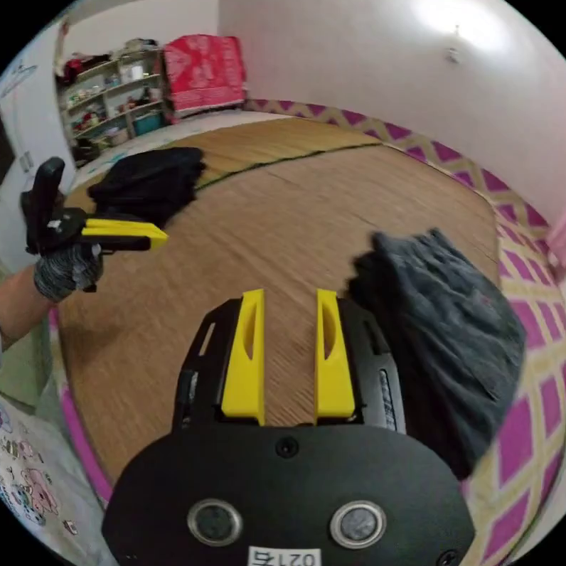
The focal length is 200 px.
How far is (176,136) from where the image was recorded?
1298mm

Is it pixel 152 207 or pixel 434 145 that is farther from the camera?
pixel 434 145

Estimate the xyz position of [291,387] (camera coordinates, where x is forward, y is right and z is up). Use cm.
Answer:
(27.6, 1.2, -15.6)

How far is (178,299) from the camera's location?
1.205 feet

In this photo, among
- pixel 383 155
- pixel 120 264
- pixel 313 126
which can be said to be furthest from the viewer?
pixel 313 126

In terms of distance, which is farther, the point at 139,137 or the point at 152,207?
the point at 139,137

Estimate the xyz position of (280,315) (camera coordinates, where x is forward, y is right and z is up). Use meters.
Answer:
(0.355, -0.005, -0.057)

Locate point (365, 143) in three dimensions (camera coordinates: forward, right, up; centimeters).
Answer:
(118.0, 58.0, 100.5)

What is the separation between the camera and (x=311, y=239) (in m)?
0.48

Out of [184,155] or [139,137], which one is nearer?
[184,155]

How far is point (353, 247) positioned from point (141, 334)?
499 mm

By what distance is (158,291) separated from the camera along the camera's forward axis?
1.235 ft

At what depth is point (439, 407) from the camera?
18.7cm

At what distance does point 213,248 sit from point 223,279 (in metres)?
0.10

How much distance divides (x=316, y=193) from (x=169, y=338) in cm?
60.0

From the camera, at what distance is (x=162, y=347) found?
1.002ft

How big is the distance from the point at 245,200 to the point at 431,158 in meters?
1.56

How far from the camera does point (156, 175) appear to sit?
0.47 m

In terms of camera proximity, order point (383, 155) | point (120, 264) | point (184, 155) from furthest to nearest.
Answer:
1. point (383, 155)
2. point (184, 155)
3. point (120, 264)

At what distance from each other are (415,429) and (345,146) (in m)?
1.40

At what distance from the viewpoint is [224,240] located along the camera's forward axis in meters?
0.47

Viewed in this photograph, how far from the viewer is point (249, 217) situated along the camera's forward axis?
0.54 m

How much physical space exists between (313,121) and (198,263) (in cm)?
195.8
